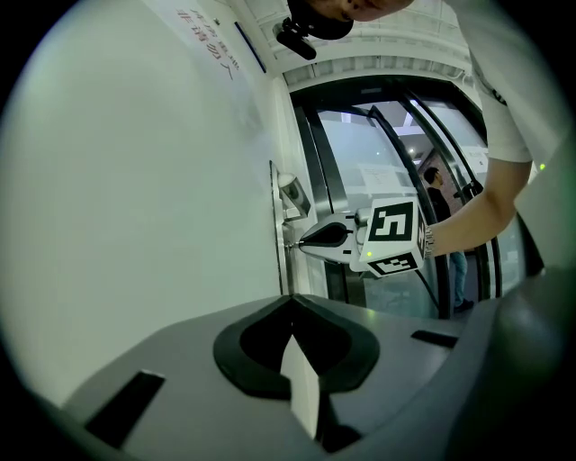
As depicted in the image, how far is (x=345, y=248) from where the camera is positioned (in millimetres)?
197

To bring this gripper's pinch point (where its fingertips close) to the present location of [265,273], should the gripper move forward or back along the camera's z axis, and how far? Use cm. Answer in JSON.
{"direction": "forward", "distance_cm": 8.0}

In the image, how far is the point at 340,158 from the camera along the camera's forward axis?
786 mm

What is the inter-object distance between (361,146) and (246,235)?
96.5 cm

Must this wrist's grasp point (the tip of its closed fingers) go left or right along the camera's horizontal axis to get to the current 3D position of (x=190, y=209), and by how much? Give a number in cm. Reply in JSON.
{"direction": "left", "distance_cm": 9.2}

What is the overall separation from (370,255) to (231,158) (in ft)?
0.714

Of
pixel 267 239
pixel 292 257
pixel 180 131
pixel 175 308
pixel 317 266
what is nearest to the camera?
pixel 175 308

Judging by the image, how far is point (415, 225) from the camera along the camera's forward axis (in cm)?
11.0

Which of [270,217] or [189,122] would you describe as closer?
[189,122]

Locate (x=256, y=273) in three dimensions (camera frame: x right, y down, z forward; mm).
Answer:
(-43, 58, 171)

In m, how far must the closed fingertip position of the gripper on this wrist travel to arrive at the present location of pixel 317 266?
0.267

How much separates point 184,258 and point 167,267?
1.5 cm

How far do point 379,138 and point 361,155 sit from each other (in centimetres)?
20.8

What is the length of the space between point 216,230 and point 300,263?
22.3 cm

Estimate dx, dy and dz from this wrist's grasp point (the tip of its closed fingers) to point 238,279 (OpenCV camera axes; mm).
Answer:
(-63, 1, 27)

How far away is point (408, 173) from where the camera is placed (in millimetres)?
618

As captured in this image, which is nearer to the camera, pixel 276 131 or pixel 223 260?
pixel 223 260

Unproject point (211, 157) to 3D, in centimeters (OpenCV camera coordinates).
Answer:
(-8.9, -8.3, 13.3)

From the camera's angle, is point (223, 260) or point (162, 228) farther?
point (223, 260)

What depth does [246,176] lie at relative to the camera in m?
0.197

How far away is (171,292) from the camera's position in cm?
7.0

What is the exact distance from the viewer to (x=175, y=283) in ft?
0.247

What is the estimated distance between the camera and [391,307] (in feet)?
1.807

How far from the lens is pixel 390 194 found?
25.56 inches

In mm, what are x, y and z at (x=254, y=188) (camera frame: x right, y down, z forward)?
(-56, -67, 214)

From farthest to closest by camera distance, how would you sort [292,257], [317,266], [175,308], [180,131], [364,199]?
1. [364,199]
2. [317,266]
3. [292,257]
4. [180,131]
5. [175,308]

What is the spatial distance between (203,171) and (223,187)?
0.030m
